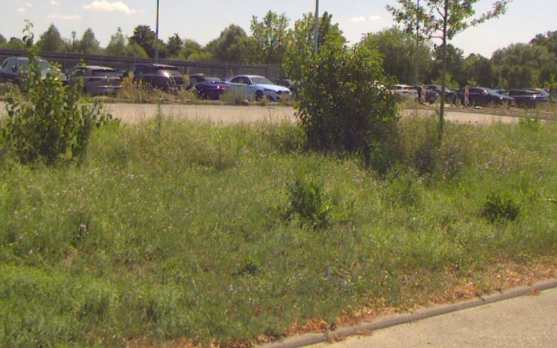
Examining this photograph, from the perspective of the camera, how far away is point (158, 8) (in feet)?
155

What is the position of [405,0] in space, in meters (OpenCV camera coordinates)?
(2.04, -2.69, 11.15)

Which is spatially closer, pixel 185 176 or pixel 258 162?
pixel 185 176

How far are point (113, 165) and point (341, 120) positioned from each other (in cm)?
386

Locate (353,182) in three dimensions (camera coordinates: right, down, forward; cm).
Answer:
(85, 8, 814)

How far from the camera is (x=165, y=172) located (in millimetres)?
8065

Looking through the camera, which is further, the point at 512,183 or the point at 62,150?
the point at 512,183

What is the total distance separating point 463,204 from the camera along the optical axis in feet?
27.1

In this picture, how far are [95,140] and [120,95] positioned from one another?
784 inches

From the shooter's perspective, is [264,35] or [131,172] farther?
[264,35]

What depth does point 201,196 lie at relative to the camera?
7.04 metres

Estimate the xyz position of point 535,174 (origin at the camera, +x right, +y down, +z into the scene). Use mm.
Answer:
(3400, -20, 9602)

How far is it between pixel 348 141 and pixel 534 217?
3525 millimetres

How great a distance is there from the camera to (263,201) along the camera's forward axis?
22.7ft

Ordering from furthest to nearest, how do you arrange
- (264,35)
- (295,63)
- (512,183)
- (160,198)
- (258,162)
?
1. (264,35)
2. (295,63)
3. (512,183)
4. (258,162)
5. (160,198)

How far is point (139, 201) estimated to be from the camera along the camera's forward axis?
20.9 feet

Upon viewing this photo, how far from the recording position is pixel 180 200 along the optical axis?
6.60 meters

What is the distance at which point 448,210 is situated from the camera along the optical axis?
7.61 meters

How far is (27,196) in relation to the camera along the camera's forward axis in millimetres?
6184

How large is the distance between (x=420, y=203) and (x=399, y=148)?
2.84 meters

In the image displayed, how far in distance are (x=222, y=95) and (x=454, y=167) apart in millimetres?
23393

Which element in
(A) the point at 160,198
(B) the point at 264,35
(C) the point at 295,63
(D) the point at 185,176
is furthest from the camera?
(B) the point at 264,35

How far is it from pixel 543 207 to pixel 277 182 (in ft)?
10.1
